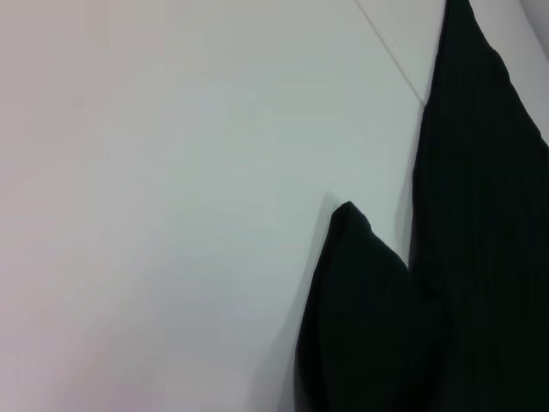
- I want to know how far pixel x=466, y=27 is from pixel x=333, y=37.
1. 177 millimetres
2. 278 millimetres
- 2.
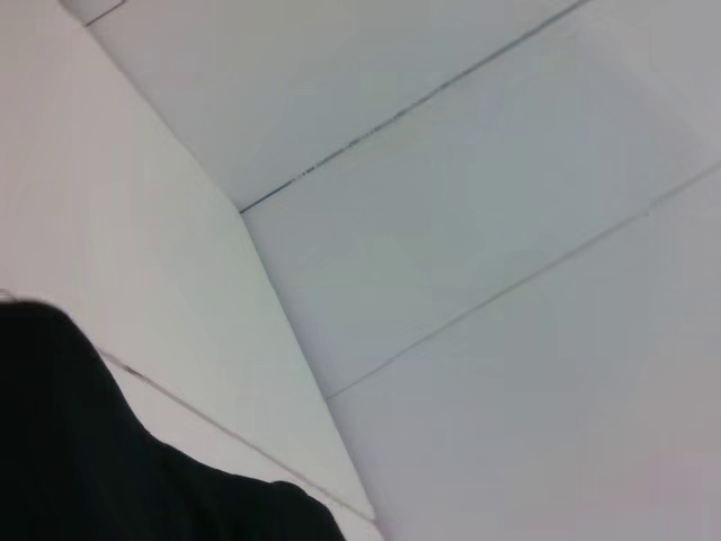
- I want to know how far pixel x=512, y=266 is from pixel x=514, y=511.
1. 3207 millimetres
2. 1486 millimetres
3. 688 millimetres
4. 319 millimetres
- 4.
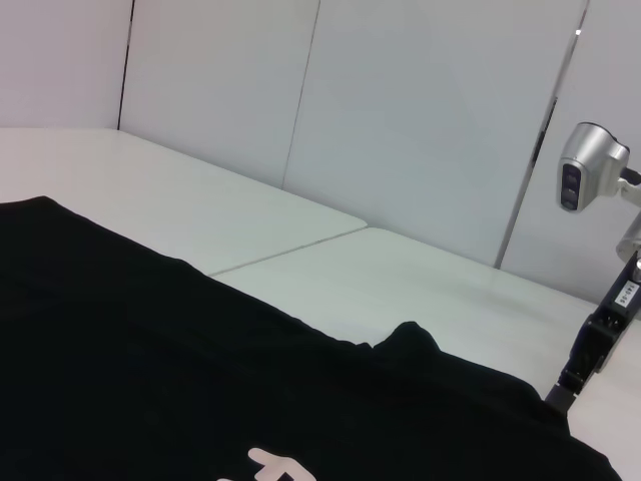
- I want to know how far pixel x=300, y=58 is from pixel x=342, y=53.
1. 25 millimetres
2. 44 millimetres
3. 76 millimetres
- 3.
